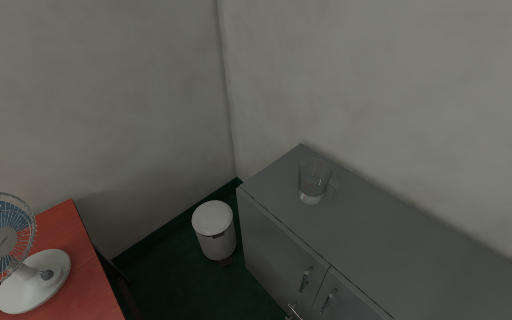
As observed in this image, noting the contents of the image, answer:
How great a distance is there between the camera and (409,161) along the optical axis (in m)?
0.823

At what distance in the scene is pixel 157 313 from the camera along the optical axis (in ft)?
4.583

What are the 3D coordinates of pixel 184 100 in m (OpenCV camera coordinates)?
(-0.391, -0.325, 1.300)

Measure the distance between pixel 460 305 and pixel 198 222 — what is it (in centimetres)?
117.4

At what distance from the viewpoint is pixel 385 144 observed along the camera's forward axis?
2.818ft

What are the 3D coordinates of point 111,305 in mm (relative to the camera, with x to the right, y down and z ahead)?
(-462, 465, 761)

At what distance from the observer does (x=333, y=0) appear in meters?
0.753

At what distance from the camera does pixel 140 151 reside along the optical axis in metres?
1.269

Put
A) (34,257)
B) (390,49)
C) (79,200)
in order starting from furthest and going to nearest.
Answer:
(79,200) > (34,257) > (390,49)

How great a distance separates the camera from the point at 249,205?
3.124 ft

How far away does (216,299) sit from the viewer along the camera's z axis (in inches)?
56.84

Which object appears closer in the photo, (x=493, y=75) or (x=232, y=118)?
(x=493, y=75)

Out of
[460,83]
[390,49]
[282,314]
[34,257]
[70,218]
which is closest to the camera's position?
[460,83]

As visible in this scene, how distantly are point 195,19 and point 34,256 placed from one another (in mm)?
1171

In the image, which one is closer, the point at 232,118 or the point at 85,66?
the point at 85,66

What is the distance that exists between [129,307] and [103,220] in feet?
1.615

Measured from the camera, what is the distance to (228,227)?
1.414 m

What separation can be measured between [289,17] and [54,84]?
0.916 meters

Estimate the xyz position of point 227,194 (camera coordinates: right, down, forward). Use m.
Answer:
(-0.242, 0.293, 2.021)

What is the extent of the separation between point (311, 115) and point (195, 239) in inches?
48.89

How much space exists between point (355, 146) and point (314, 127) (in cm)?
20.2

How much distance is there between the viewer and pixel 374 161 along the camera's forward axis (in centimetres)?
92.8

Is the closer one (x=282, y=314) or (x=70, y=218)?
(x=70, y=218)
